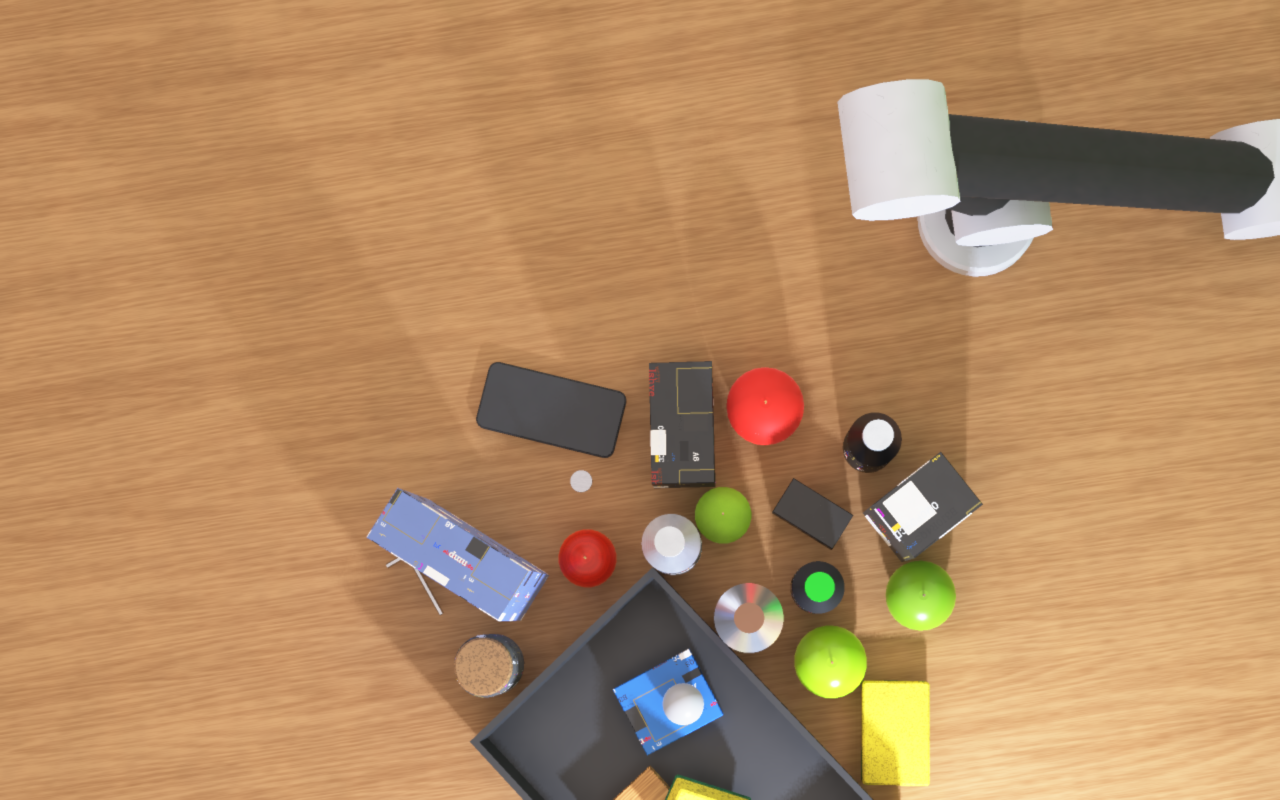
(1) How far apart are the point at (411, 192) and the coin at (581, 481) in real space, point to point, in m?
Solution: About 0.4 m
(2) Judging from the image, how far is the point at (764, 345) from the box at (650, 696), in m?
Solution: About 0.4 m
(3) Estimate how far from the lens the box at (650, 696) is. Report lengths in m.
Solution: About 2.1 m
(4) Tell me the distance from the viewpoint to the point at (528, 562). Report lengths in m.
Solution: About 2.2 m
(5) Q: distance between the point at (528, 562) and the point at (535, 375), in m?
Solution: About 0.2 m
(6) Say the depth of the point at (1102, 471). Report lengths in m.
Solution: About 2.2 m
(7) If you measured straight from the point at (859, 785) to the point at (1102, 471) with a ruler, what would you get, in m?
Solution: About 0.4 m
